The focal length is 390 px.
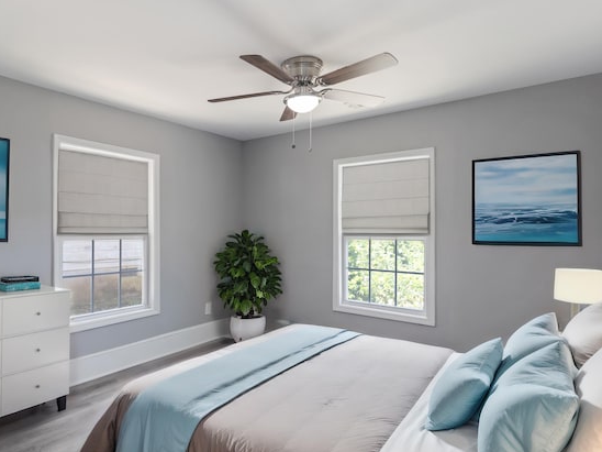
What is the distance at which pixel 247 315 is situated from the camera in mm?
4632

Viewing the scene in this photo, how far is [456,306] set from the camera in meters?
3.68

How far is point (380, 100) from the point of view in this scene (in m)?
2.89

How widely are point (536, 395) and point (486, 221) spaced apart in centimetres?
251

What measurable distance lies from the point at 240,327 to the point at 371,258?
170 centimetres

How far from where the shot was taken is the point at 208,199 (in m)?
4.78

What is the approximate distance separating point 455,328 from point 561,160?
167 centimetres

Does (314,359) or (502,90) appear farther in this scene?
(502,90)

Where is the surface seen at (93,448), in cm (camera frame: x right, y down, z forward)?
(-103, 110, 188)

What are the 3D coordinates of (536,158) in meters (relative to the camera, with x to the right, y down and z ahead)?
(1.93, -0.55, 3.31)

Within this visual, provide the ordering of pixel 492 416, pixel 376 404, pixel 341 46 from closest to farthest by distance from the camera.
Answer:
pixel 492 416
pixel 376 404
pixel 341 46

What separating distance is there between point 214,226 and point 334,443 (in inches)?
145

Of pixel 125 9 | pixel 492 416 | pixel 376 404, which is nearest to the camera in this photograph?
pixel 492 416

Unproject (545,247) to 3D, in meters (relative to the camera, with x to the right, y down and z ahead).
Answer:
(1.99, 0.18, 3.28)

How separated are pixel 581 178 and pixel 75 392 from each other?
450 cm

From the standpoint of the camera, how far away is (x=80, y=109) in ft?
11.5

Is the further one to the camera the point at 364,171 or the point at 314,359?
the point at 364,171

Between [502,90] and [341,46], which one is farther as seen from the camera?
[502,90]

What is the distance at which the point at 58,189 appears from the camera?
339 centimetres

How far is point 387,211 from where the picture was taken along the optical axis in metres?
4.13

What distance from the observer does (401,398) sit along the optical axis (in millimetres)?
1877

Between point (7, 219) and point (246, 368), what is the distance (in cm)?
234

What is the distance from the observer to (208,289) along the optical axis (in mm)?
4765
